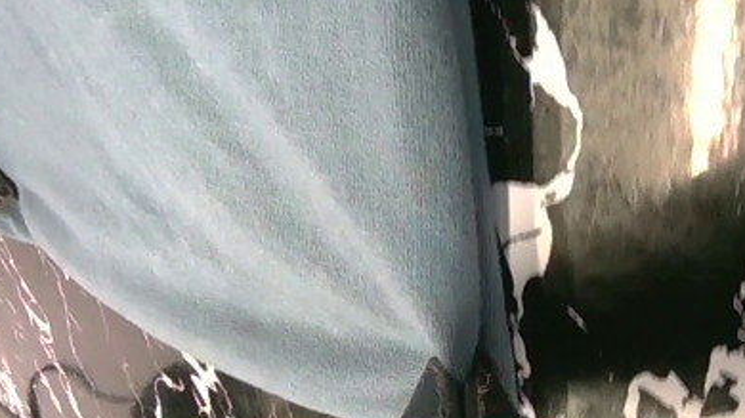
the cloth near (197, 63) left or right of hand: left
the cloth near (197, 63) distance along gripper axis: 0.053 m
